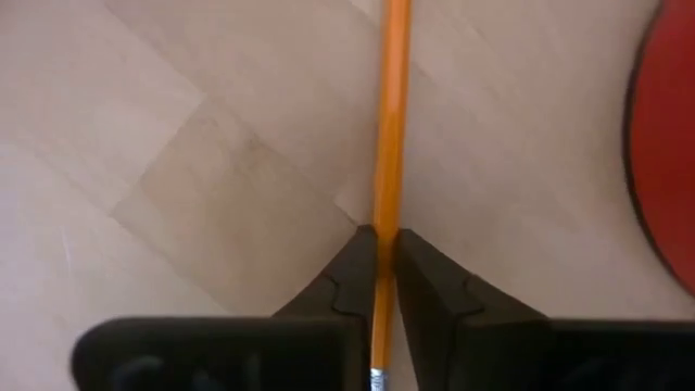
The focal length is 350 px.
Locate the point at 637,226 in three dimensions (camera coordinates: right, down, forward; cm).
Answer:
(8.1, 0.9, 9.6)

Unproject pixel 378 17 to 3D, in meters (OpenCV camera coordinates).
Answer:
(0.008, -0.043, 0.084)

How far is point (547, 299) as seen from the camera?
0.325 feet

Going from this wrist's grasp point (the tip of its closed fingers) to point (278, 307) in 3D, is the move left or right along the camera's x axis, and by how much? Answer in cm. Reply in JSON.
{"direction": "left", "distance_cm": 2.9}

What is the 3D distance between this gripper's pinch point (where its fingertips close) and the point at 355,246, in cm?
2.3

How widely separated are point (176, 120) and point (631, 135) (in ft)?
0.381

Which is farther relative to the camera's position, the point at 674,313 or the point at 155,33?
the point at 674,313

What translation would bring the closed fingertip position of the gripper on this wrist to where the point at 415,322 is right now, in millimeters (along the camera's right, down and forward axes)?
(6, 12, -27)

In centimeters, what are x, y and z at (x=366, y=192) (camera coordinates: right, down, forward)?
(0.5, -0.1, 9.0)

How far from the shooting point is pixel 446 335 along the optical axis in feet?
0.212

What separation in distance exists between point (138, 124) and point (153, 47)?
0.73 inches

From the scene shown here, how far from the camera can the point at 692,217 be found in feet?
0.312

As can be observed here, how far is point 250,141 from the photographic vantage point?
87 millimetres

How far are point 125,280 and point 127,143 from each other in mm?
35

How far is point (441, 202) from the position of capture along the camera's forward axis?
0.302 feet

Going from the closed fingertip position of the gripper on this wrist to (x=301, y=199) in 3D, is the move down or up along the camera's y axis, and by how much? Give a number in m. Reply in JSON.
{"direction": "up", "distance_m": 0.017}

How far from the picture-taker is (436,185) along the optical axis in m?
0.091

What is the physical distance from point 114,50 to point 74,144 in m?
0.025

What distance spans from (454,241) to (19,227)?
0.111 metres

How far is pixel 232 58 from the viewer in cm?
8.3

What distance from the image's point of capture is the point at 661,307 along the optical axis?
0.101 metres

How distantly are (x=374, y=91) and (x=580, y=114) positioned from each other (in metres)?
0.054

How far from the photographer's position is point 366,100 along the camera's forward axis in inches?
3.40
